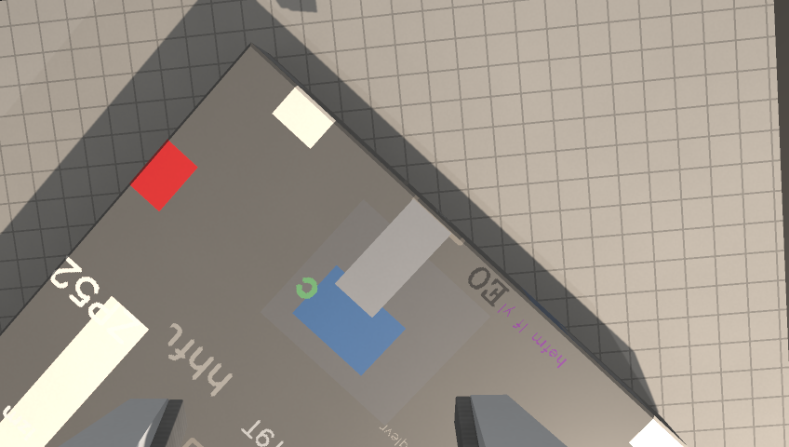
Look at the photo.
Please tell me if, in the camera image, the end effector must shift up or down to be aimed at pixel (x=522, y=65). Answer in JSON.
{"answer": "up"}
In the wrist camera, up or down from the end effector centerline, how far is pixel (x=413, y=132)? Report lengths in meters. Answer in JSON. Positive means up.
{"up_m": 0.018}
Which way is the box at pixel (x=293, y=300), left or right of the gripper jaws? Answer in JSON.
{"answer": "left"}
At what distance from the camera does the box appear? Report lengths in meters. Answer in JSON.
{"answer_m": 0.178}
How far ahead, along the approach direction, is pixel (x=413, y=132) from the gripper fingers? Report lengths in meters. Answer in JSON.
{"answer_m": 0.096}
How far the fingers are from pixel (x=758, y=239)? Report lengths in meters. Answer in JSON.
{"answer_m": 0.142}
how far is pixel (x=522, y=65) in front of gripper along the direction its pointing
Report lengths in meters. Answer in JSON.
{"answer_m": 0.100}
